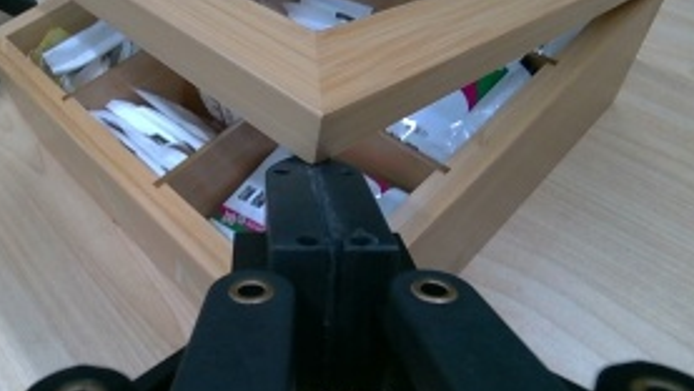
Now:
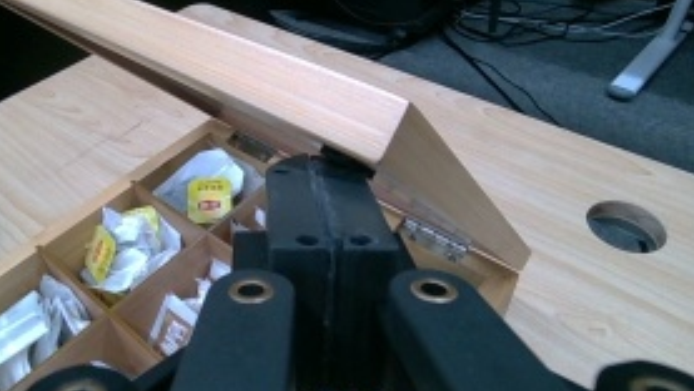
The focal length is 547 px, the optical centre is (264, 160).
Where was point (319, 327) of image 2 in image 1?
on the gripper
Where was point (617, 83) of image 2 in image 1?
out of view
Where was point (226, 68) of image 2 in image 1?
out of view
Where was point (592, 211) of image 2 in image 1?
out of view
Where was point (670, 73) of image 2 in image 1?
out of view
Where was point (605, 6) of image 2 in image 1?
out of view
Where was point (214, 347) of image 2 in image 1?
on the gripper
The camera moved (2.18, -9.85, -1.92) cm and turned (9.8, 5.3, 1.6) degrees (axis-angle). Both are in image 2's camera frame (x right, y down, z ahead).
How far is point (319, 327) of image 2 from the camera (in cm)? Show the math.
Same point in image 1: it moves with the camera, so can't triangulate
Estimated depth ~ 7.8 cm
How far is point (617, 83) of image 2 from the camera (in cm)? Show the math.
Same point in image 1: out of view, so can't triangulate
Estimated depth ~ 153.7 cm
